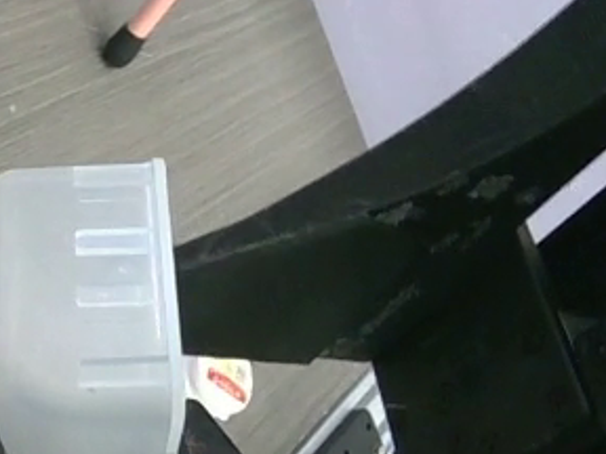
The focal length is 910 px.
1. Checking: how far is the surface at x=341, y=295 from my camera right now?
18.8 cm
2. Tell me the distance between the surface at x=362, y=303 and the surface at x=344, y=307.
0.4 cm
3. Camera-to-surface at x=457, y=169 range?
17.0 cm
